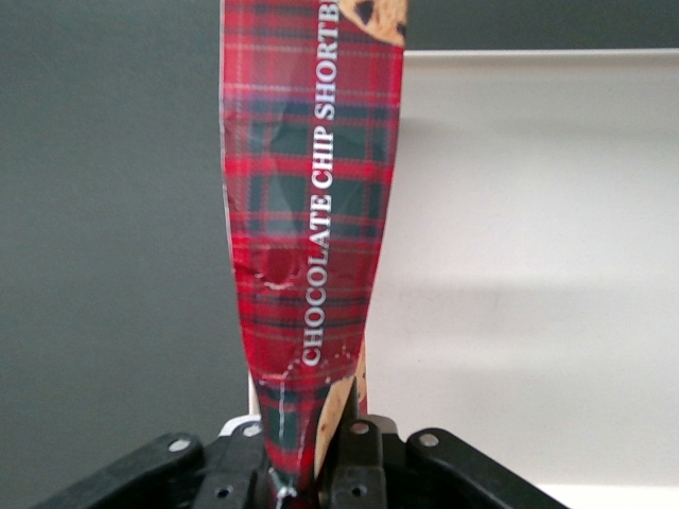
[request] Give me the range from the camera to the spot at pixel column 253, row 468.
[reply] 9.5 cm from the camera.
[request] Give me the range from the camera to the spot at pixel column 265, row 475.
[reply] 9.9 cm from the camera.
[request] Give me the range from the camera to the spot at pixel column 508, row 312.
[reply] 24.1 cm from the camera.
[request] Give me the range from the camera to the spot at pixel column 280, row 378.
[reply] 8.5 cm from the camera.
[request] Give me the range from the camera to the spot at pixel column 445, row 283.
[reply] 24.1 cm from the camera.
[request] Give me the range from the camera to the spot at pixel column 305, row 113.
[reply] 7.5 cm from the camera.
